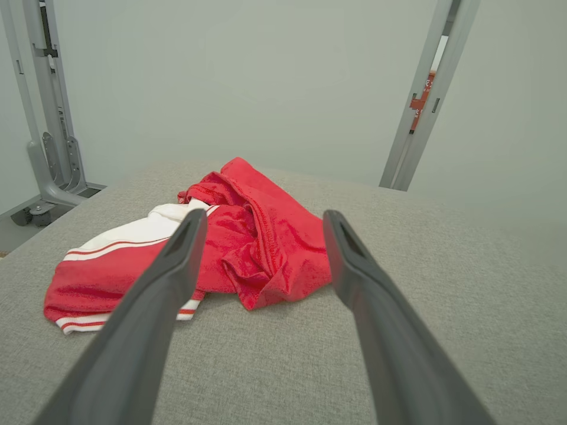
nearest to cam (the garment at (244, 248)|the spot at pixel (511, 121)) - the garment at (244, 248)
